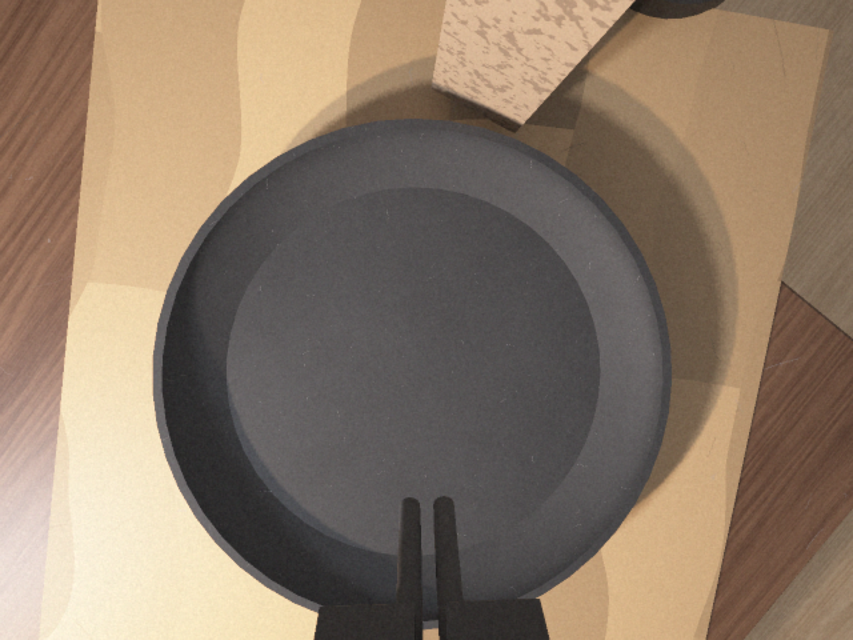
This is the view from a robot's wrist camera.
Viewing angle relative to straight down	6°
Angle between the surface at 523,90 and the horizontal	90°
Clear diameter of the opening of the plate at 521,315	23 centimeters
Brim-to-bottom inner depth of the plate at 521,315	2 centimeters
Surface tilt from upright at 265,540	52°
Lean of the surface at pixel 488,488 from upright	90°
